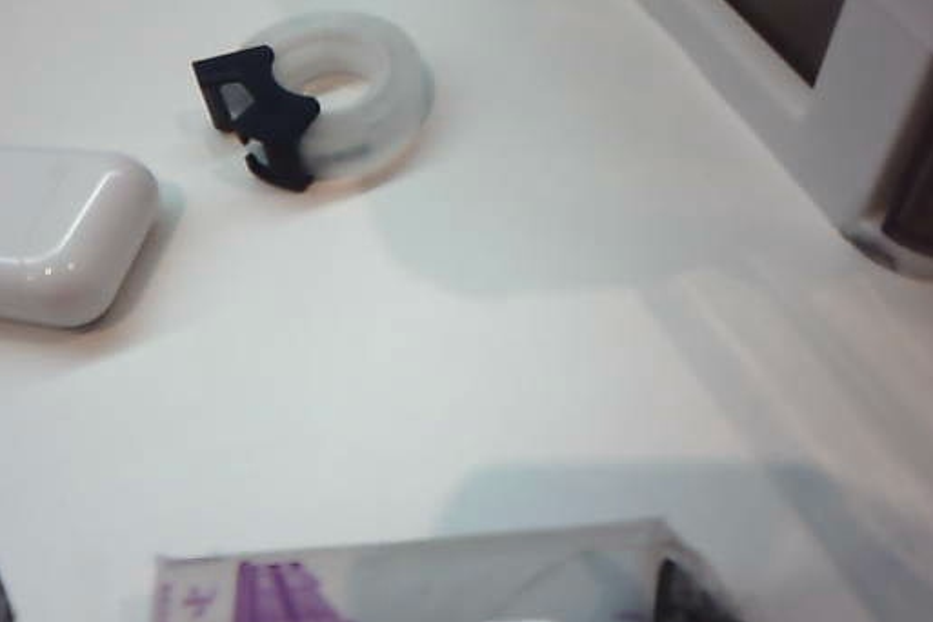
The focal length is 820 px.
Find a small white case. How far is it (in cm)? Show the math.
Pixel: (20, 233)
Edge pixels: (7, 316), (36, 148)
Apparent span = sqrt((36 - 7)^2 + (316 - 148)^2) = 170 px
Actual span ≈ 4.0 cm
Depth = focal length * actual span / apparent span = 820 * 4.0 / 170 = 19.3 cm
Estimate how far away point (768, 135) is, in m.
0.188
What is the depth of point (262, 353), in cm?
17.8
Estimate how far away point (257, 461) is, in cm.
16.4
